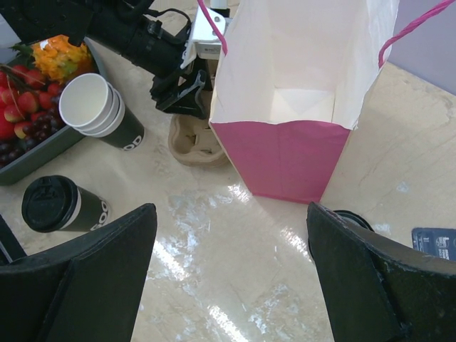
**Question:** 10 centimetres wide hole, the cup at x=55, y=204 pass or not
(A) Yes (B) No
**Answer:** (A)

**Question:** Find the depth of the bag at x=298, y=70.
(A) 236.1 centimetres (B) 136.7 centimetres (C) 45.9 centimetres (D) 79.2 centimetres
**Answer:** (C)

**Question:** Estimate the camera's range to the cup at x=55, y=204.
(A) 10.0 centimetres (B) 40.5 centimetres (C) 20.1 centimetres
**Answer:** (B)

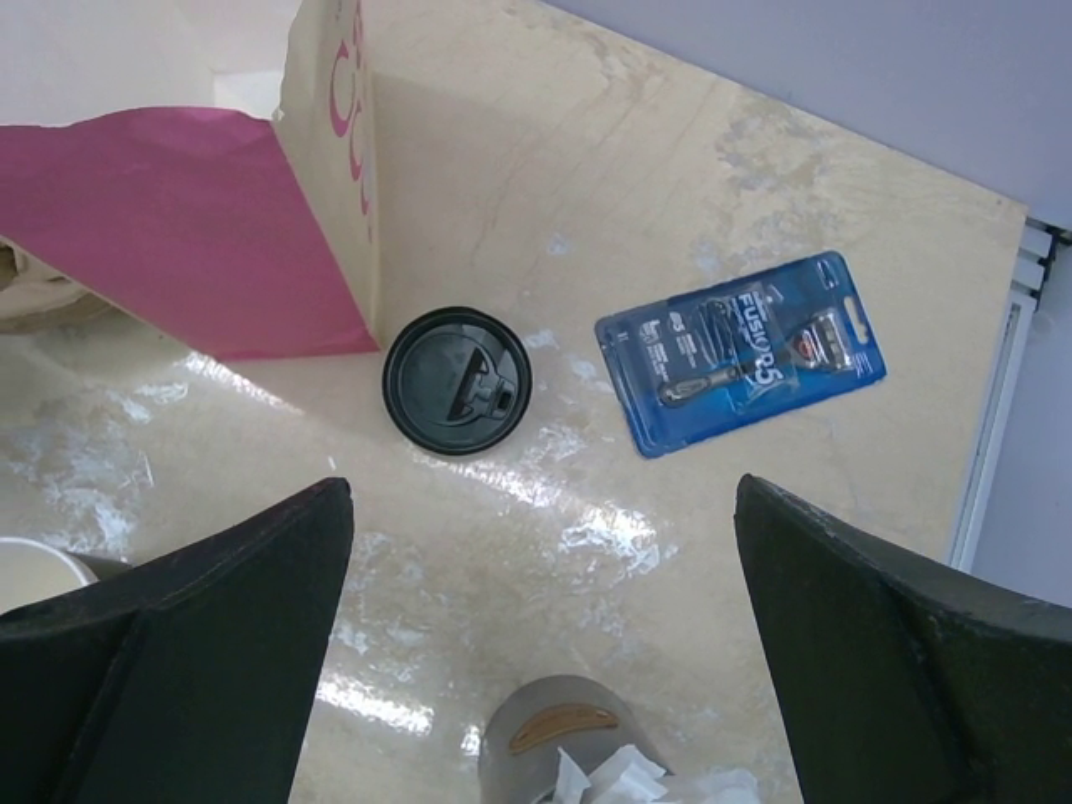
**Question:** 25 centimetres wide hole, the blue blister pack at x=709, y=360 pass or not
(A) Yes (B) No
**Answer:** (A)

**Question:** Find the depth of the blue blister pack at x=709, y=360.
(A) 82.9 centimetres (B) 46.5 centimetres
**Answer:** (B)

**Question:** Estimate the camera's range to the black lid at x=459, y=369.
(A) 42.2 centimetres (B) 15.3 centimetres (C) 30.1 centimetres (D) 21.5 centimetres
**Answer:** (A)

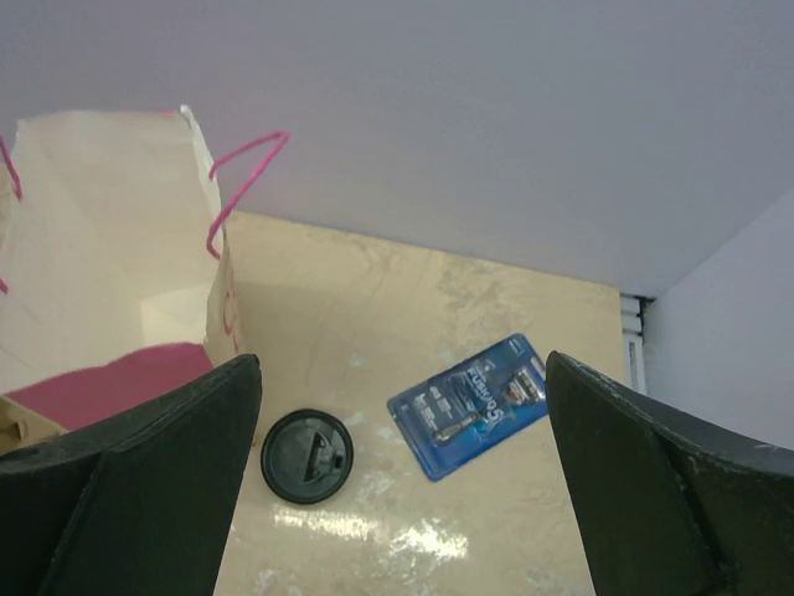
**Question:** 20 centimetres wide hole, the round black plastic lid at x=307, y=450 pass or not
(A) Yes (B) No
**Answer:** (A)

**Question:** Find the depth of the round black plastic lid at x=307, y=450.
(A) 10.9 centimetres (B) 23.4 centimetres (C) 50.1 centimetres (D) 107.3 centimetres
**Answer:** (C)

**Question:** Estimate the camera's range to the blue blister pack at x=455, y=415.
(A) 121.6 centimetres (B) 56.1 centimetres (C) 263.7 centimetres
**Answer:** (B)

